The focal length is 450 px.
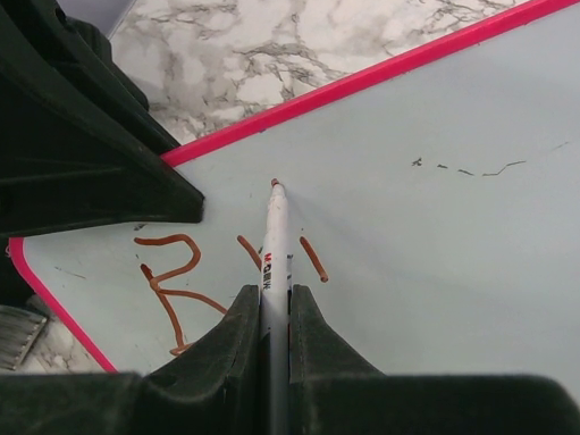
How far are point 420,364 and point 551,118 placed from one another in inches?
5.04

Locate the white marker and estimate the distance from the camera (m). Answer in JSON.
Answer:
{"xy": [276, 225], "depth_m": 0.161}

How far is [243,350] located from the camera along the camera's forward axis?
3.47 inches

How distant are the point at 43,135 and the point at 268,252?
0.085 metres

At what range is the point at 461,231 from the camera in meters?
0.185

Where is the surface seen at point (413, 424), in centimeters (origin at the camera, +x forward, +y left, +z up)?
(3.2, -0.9, -1.5)

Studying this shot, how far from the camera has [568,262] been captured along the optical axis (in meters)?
0.190

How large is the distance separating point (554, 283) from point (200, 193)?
0.160m

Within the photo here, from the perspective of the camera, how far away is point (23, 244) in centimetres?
19.8

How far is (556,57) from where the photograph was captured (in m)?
0.151

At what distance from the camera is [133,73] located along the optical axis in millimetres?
577

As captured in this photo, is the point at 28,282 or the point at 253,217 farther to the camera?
the point at 28,282

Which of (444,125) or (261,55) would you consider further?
(261,55)

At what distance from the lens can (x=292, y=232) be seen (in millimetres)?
190

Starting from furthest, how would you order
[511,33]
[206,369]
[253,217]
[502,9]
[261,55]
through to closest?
[261,55] → [502,9] → [253,217] → [511,33] → [206,369]

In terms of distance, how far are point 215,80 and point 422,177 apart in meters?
0.402

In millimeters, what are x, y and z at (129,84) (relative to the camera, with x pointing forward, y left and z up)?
(513, 181, 150)

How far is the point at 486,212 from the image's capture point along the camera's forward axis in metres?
0.180
